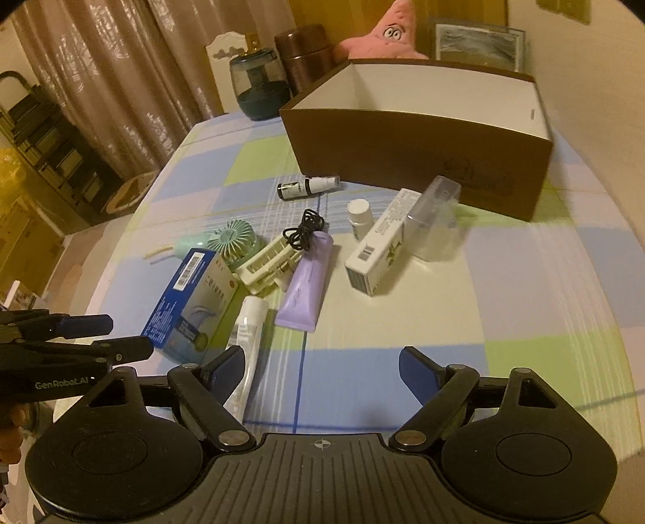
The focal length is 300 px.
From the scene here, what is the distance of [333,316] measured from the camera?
30.0 centimetres

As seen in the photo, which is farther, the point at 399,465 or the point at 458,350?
the point at 458,350

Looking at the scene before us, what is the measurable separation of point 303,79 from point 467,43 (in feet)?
1.217

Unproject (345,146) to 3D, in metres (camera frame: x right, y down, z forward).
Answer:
(0.031, -0.171, 0.359)

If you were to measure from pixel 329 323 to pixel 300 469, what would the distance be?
0.247 m

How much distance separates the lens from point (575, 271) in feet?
0.827

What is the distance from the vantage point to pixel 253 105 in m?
0.576

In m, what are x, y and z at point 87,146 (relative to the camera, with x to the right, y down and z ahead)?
(-1.716, -0.985, 1.556)

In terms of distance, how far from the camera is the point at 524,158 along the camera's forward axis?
0.243m

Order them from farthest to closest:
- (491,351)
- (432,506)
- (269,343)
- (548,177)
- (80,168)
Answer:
(80,168), (548,177), (269,343), (491,351), (432,506)

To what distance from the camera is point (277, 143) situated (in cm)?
53.3

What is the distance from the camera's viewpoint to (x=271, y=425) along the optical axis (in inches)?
9.80

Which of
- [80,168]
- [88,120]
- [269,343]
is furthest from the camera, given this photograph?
[80,168]

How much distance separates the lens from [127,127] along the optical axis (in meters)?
1.465

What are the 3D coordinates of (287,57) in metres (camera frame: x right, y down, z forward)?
(-0.070, -0.457, 0.494)

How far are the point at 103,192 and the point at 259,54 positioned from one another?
197.6cm

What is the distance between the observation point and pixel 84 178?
1599 mm

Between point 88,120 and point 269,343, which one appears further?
point 88,120

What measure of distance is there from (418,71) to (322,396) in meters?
0.522

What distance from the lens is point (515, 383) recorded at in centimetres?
7.2

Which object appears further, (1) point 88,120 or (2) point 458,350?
(1) point 88,120

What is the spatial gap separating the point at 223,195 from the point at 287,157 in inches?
5.06
